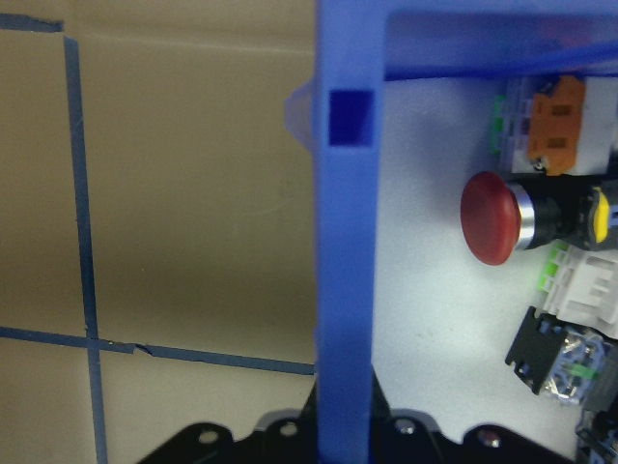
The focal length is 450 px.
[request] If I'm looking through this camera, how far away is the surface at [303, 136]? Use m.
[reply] Depth: 0.305 meters.
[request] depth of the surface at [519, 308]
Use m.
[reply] Maybe 0.266 meters.
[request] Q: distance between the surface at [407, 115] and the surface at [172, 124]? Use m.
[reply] Around 0.165 meters, point to point.
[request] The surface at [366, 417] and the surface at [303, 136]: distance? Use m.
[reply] Just about 0.228 meters.
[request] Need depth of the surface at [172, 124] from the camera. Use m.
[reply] The surface at [172, 124] sits about 0.310 meters away.
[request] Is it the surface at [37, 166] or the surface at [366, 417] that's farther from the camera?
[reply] The surface at [37, 166] is more distant.
